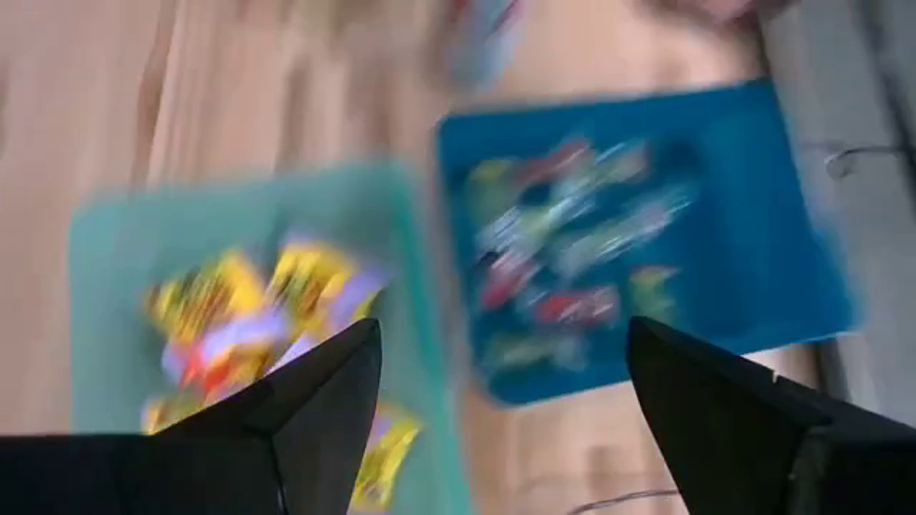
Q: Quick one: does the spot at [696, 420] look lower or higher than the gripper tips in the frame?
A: lower
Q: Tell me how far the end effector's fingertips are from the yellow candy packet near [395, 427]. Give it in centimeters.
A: 21.5 cm
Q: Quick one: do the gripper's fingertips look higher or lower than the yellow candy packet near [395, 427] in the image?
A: higher
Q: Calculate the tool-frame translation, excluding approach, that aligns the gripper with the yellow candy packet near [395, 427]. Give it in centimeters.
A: 5.6 cm to the left, then 15.0 cm down
